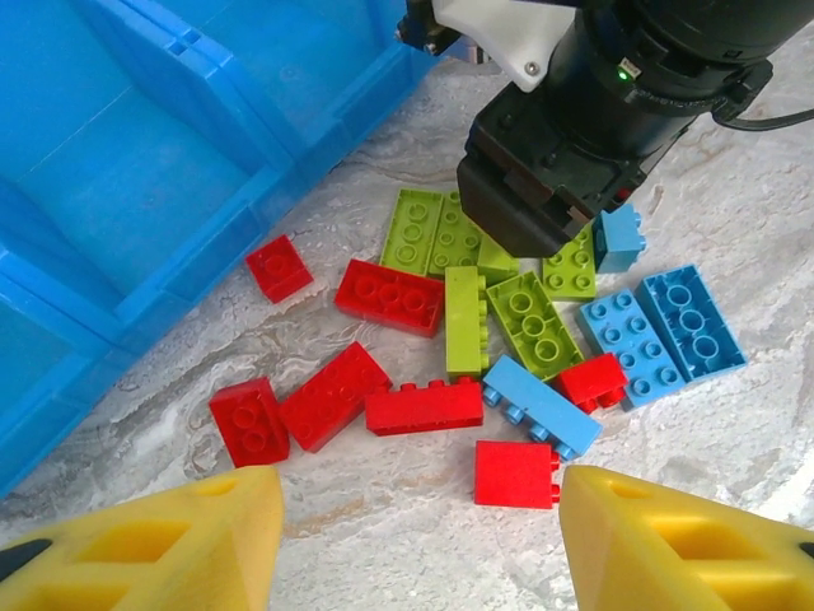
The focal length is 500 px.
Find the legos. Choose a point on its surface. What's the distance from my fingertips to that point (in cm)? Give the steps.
Where the fingertips would meet: pixel (420, 494), depth ≈ 9.3 cm
Legos: pixel (420, 405), depth ≈ 27.1 cm
Ahead = object depth - fingertip depth = 27.1 - 9.3 = 17.8 cm
Right of the fingertips ≈ 0.3 cm
Down from the fingertips ≈ 1.9 cm
Straight-line distance = √(ahead² + right² + down²) = √(17.8² + 0.3² + 1.9²) = 17.9 cm
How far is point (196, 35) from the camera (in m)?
0.28
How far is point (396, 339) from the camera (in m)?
0.32
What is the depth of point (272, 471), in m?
0.09
